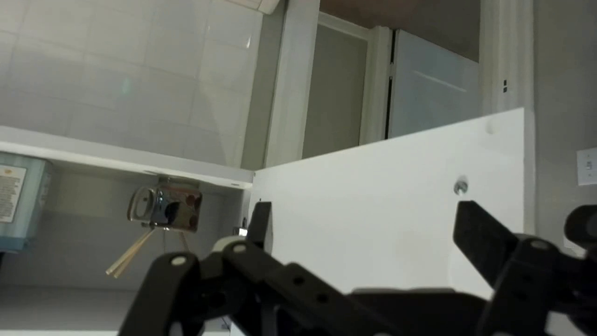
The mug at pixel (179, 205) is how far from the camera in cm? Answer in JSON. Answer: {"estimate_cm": 51.6}
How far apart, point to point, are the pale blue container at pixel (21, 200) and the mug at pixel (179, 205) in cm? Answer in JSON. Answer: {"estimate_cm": 21.8}
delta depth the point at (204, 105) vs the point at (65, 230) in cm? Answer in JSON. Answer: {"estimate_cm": 16.0}
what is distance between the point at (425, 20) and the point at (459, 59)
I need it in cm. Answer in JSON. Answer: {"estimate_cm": 71.3}
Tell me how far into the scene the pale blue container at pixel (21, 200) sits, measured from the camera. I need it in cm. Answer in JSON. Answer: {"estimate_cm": 49.0}
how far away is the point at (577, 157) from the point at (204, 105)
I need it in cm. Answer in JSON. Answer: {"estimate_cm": 114.1}
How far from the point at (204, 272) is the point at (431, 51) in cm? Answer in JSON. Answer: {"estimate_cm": 298.3}
